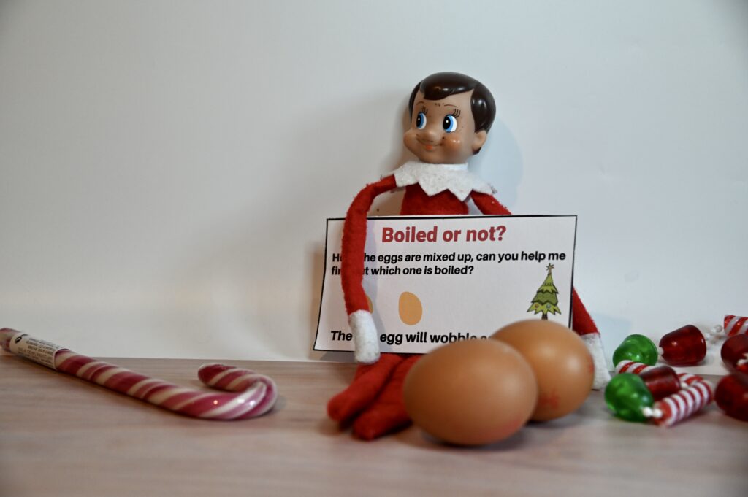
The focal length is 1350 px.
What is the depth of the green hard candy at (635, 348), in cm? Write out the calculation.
Edges: (612, 354), (658, 354)
True span ≈ 2.4 cm
Apparent span = 658 − 612 = 46 px
Distance = focal length × true span ÷ apparent span = 1350 × 2.4 ÷ 46 = 70.4 cm
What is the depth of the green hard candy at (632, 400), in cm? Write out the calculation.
Edges: (604, 398), (653, 398)
True span ≈ 2.2 cm
Apparent span = 653 − 604 = 49 px
Distance = focal length × true span ÷ apparent span = 1350 × 2.2 ÷ 49 = 60.6 cm
